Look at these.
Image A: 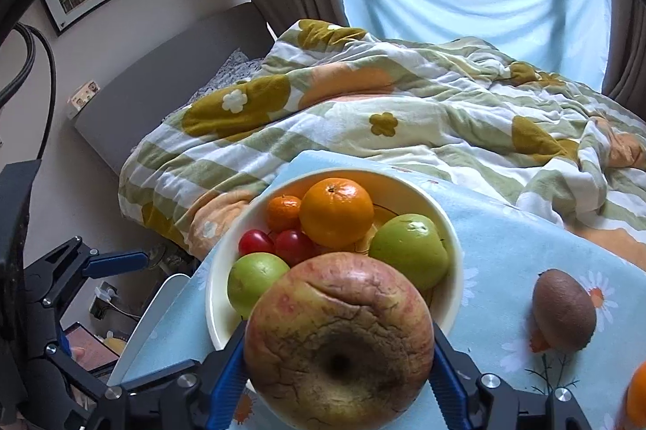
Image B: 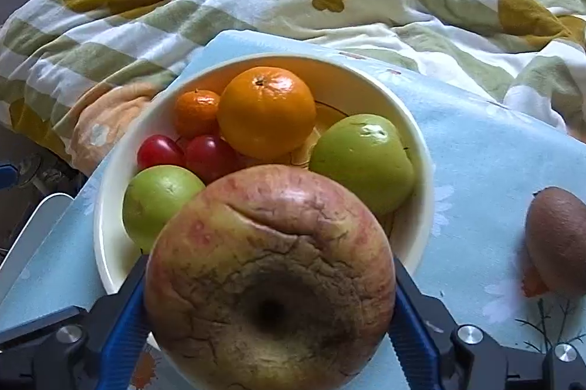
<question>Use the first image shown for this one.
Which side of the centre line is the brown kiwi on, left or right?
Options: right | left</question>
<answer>right</answer>
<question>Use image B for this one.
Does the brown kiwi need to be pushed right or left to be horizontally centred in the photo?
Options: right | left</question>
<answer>left</answer>
